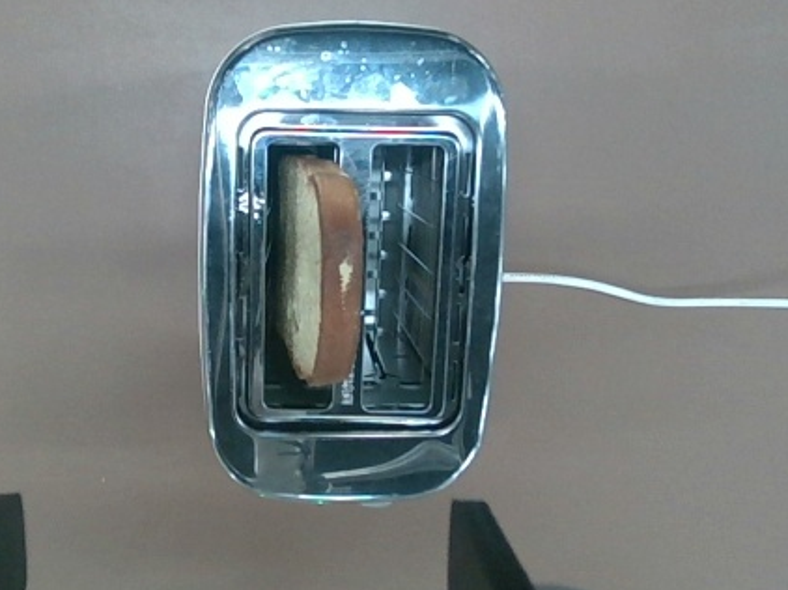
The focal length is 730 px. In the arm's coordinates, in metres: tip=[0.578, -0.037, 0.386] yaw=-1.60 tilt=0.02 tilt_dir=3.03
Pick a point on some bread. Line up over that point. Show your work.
Bread: pixel (318, 314)
Where the gripper would land: (268, 308)
Error right in the picture ≈ 0.024 m
Error up in the picture ≈ 0.010 m
Picture right, in the arm's axes = (cos(yaw), sin(yaw)) = (cos(-1.60), sin(-1.60)) = (-0.029, -1.000)
Picture up, in the arm's axes = (-sin(yaw), cos(yaw)) = (1.000, -0.029)
Move = error right × picture right + error up × picture up = 0.024 × (-0.029, -1.000) + 0.010 × (1.000, -0.029) = (0.009, -0.024) m
Target = tip + move = (0.578, -0.037) + (0.009, -0.024) = (0.587, -0.061) m
Length of the move = √(0.009² + (-0.024)²) = 0.026 m
Lined up already (within 0.02 m)? 0.026 ≥ 0.02, so no
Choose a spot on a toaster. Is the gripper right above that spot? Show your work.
Toaster: pixel (389, 101)
Where the gripper would land: (268, 308)
Error right in the picture ≈ 0.061 m
Error up in the picture ≈ 0.105 m
Picture right, in the arm's axes = (cos(yaw), sin(yaw)) = (cos(-1.60), sin(-1.60)) = (-0.029, -1.000)
Picture up, in the arm's axes = (-sin(yaw), cos(yaw)) = (1.000, -0.029)
Move = error right × picture right + error up × picture up = 0.061 × (-0.029, -1.000) + 0.105 × (1.000, -0.029) = (0.103, -0.064) m
Target = tip + move = (0.578, -0.037) + (0.103, -0.064) = (0.681, -0.101) m
Length of the move = √(0.103² + (-0.064)²) = 0.121 m
Lined up (within 0.02 m)? 0.121 ≥ 0.02, so no
